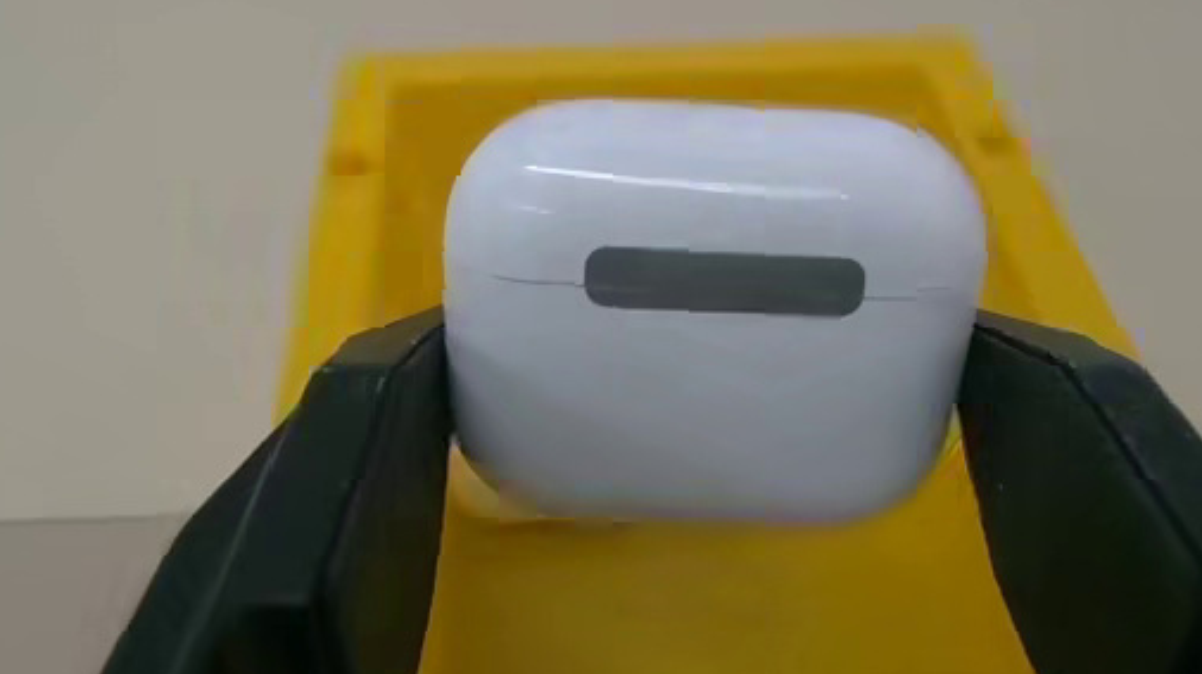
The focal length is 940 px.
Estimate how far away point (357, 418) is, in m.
0.075
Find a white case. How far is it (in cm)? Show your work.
Location: (678, 350)
Edges: (446, 304), (973, 317)
Size in the image = √((973 − 446)² + (317 − 304)²) = 527 px
Real size ≈ 4.9 cm
Distance from the camera = focal length × real size / size in the image = 940 × 4.9 / 527 = 8.7 cm
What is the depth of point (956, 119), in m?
0.160
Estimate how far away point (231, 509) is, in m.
0.066
